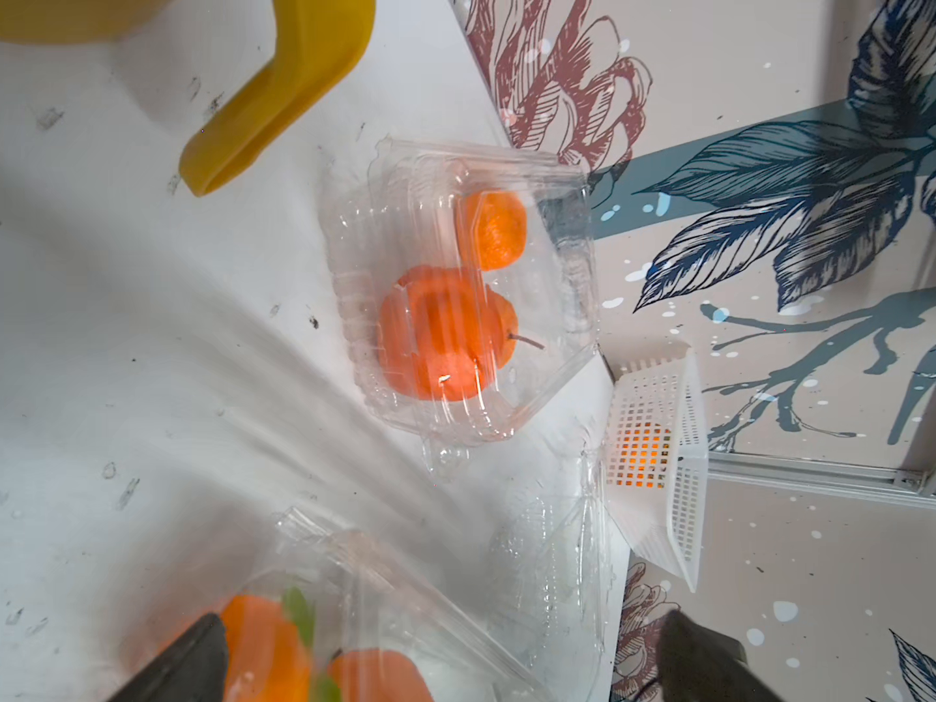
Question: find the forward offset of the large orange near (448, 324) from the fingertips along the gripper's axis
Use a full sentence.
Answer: Moving straight along its axis, the tool tip reaches the level of the large orange near (448, 324) after 155 mm.

